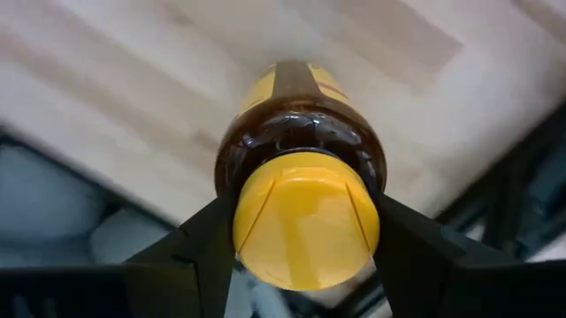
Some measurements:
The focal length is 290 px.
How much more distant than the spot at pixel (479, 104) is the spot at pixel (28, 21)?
The spot at pixel (28, 21) sits 0.048 m further back.

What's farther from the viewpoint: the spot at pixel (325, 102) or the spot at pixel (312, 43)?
The spot at pixel (312, 43) is farther.

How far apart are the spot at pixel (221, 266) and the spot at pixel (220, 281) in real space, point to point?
Around 0.004 m, point to point.

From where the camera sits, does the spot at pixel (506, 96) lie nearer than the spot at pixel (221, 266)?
no

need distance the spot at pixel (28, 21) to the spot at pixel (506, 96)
Approximately 0.387 m.

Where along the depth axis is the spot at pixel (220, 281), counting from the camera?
About 0.080 m from the camera.

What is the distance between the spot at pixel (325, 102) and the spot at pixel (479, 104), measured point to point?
It's about 0.155 m.

